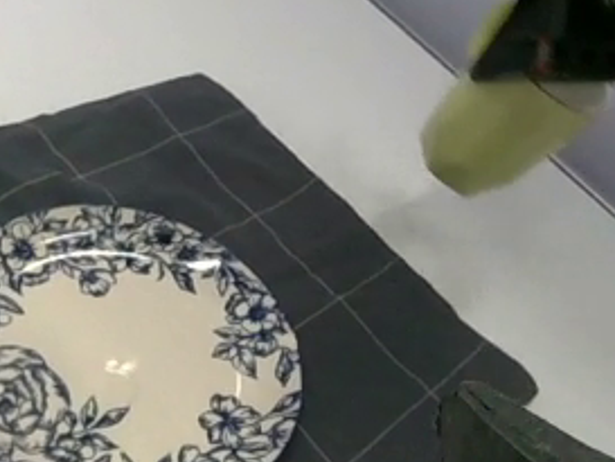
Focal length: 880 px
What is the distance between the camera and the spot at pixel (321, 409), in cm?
53.9cm, roughly.

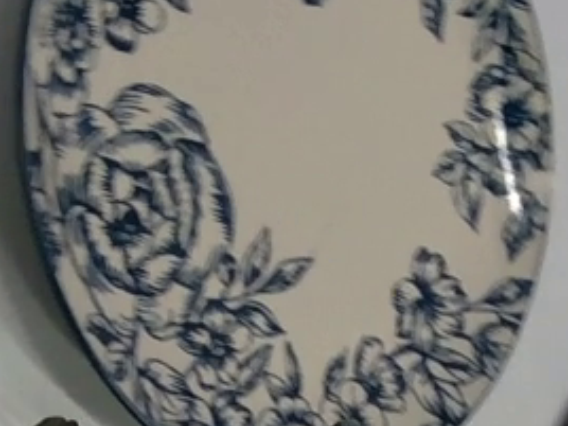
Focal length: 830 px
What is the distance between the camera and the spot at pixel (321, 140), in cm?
28.2cm, roughly.

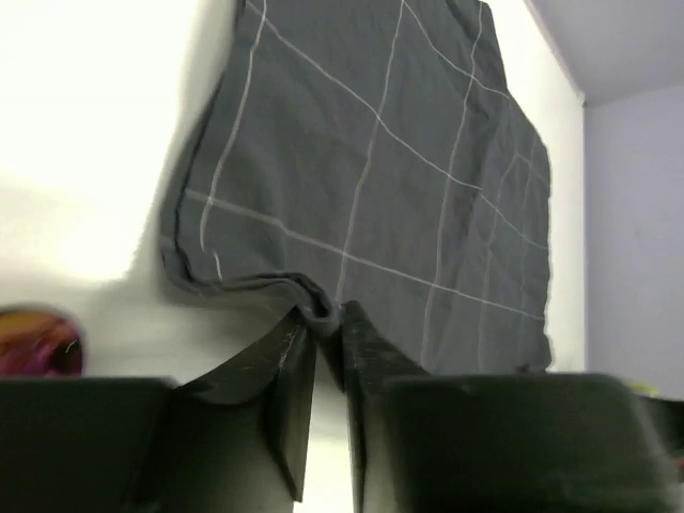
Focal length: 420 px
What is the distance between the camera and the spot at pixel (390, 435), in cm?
3.4cm, roughly.

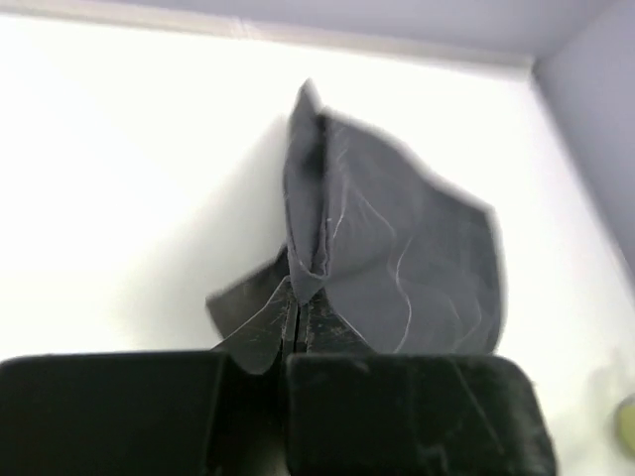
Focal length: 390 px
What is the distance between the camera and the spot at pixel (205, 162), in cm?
37.5cm, roughly.

